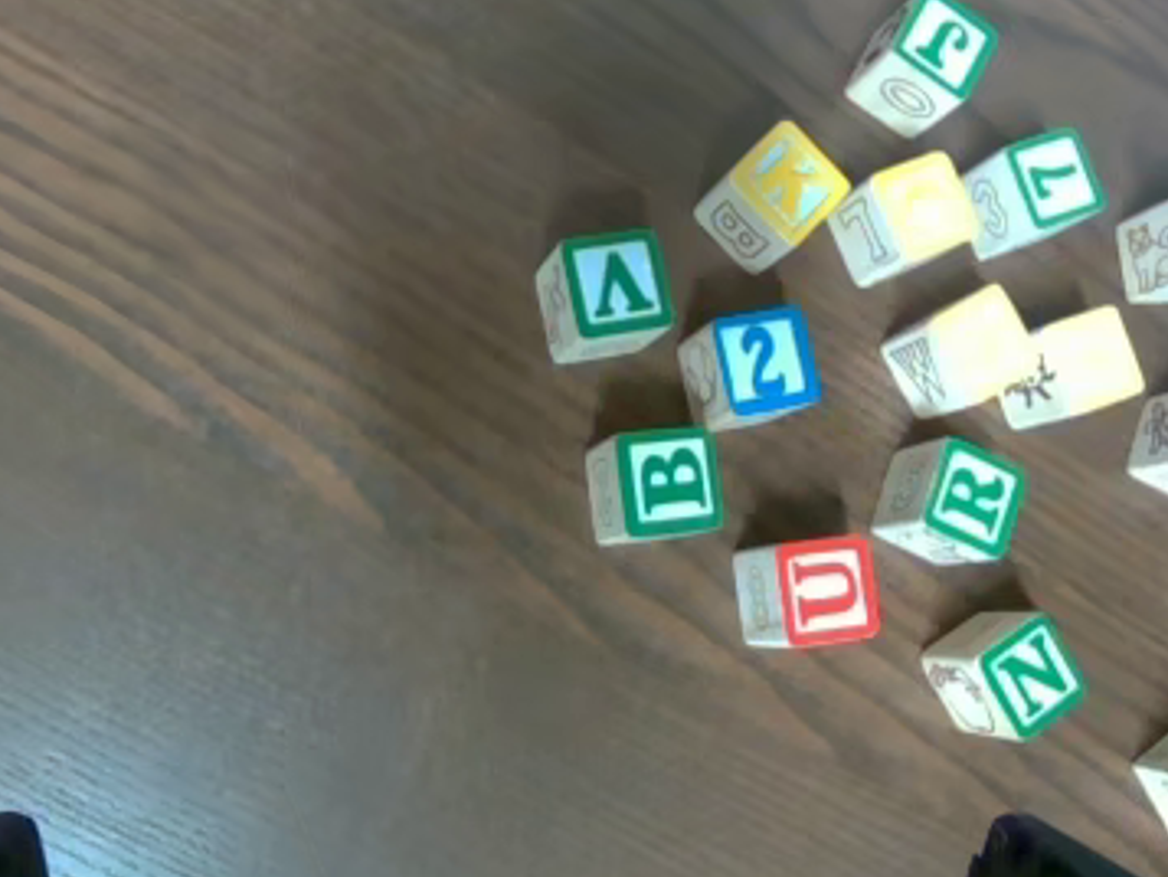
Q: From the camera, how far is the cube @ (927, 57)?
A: Approx. 13in
